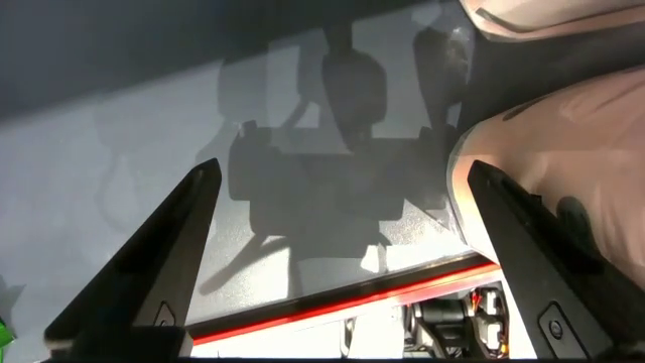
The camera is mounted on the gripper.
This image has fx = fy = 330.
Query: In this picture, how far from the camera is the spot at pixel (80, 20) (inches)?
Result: 6.9 inches, roughly.
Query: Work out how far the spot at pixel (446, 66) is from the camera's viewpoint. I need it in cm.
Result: 17.4 centimeters, roughly.
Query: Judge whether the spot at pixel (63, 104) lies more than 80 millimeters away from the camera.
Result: yep
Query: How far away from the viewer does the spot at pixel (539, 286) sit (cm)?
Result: It's 8.7 centimeters away.
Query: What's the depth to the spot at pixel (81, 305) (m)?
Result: I'd estimate 0.071 meters.
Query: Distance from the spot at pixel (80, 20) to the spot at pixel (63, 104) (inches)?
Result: Just about 1.8 inches.
